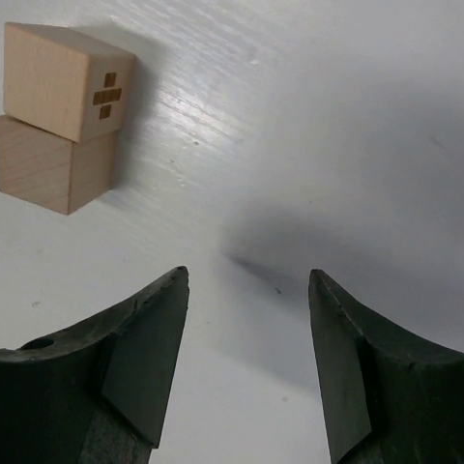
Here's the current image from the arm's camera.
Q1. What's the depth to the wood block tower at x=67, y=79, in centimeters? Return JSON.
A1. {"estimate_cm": 12.1}

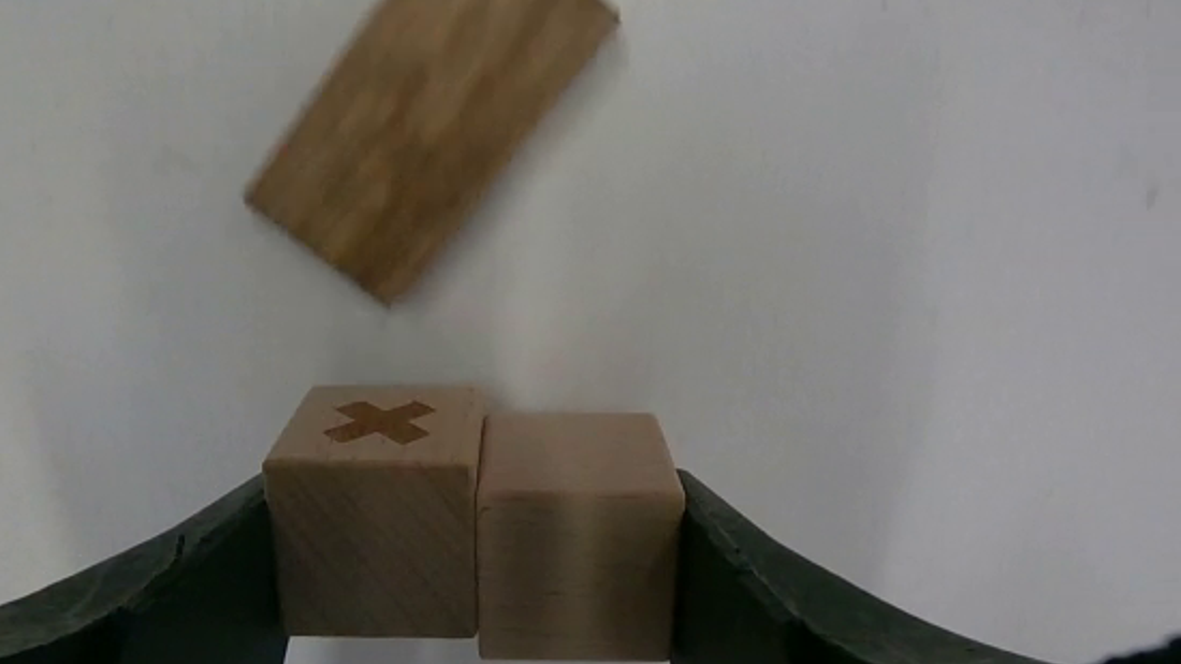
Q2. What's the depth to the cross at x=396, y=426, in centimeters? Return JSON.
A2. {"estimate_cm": 13.1}

